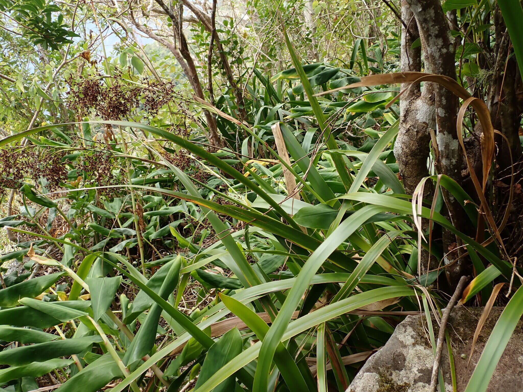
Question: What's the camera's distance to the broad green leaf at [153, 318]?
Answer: About 962 mm.

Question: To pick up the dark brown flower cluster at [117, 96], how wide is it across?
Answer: About 170 mm.

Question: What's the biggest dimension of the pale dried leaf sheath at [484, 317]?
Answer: About 191 mm.

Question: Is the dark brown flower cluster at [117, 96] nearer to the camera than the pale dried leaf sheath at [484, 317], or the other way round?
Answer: The pale dried leaf sheath.

